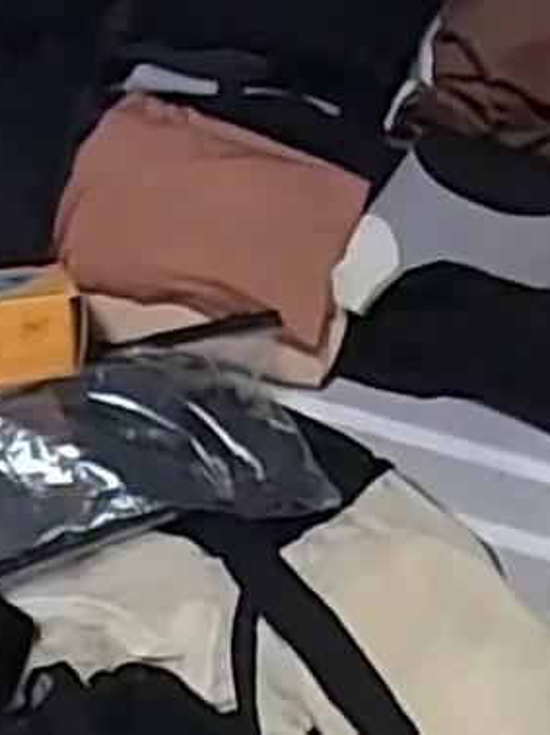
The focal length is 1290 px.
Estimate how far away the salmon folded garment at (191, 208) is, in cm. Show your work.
Edge pixels: (69, 174), (341, 256)
True size ≈ 16.5 cm
Size in the image = √((341 − 69)² + (256 − 174)²) = 284 px
Distance = focal length × true size ÷ size in the image = 1290 × 16.5 ÷ 284 = 74.9 cm
